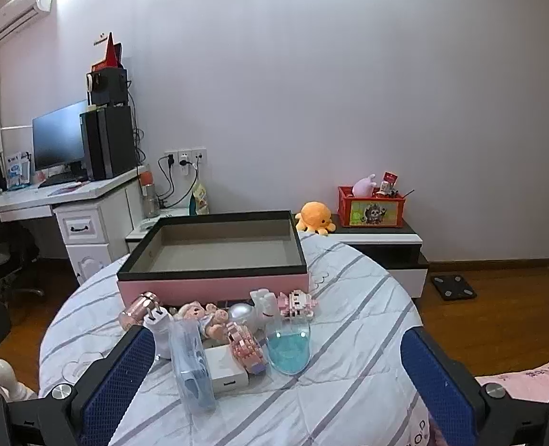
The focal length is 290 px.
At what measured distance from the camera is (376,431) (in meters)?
0.206

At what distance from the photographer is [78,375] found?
259mm

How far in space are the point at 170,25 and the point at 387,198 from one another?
1.528m

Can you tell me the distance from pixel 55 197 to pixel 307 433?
1.453 m

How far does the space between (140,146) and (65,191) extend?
0.538 meters

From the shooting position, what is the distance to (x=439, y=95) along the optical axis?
1.389 meters

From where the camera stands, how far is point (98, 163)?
4.175 ft

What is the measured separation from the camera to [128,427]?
206mm

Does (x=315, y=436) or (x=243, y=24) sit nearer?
(x=315, y=436)

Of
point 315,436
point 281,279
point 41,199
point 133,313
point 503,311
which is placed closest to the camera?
point 315,436

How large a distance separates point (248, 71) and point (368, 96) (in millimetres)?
651

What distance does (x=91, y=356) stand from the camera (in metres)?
0.291

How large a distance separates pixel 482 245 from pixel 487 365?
992 millimetres

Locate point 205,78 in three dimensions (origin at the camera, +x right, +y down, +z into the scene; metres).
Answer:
(-0.370, -0.789, 1.436)

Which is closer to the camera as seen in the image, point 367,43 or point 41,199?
point 41,199

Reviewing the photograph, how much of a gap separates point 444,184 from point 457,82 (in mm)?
646

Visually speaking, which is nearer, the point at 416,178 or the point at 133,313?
the point at 133,313

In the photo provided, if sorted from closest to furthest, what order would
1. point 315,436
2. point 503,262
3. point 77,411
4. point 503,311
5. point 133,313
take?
point 77,411 → point 315,436 → point 133,313 → point 503,311 → point 503,262

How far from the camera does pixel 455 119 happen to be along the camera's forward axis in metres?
1.428

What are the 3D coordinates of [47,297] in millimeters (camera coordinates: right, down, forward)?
(-1568, 475, 1531)

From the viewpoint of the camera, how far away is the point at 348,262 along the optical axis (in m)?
0.506

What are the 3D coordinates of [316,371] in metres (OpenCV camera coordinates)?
(0.045, 0.158, 0.284)

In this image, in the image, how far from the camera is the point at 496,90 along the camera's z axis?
132.4cm
